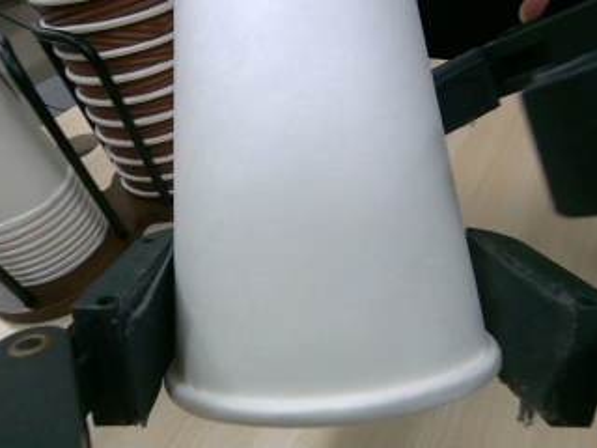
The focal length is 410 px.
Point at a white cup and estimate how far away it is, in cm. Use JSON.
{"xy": [316, 187], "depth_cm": 6.4}
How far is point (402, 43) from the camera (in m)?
0.072
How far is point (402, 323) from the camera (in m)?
0.065
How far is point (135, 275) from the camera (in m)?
0.075
